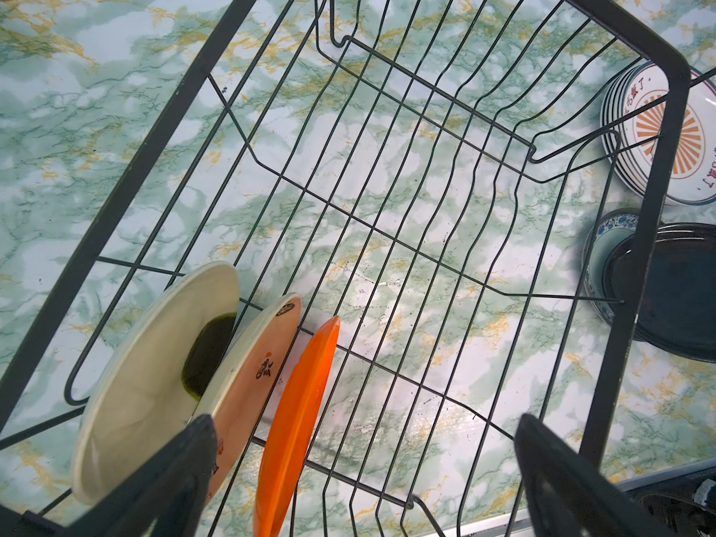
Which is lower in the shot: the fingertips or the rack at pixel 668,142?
The fingertips are lower in the shot.
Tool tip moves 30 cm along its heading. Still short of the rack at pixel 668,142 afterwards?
No
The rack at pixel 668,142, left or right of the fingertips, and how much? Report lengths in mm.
Should be 238 mm to the right.
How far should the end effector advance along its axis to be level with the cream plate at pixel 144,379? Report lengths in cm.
7.8 cm more.
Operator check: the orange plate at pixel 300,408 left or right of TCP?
Easy: left.
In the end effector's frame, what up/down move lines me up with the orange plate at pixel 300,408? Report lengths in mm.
Move 66 mm down.
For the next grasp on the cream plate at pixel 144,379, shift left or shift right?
Pretty sure it's left.
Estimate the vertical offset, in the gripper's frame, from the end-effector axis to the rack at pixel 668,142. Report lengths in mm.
The up/down offset of the rack at pixel 668,142 from the tool axis, in gripper coordinates, is 54 mm up.
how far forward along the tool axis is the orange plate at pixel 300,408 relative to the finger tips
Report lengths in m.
Something like 0.061 m.
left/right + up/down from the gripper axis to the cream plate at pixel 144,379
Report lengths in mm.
The gripper should go 135 mm to the left and 63 mm down.
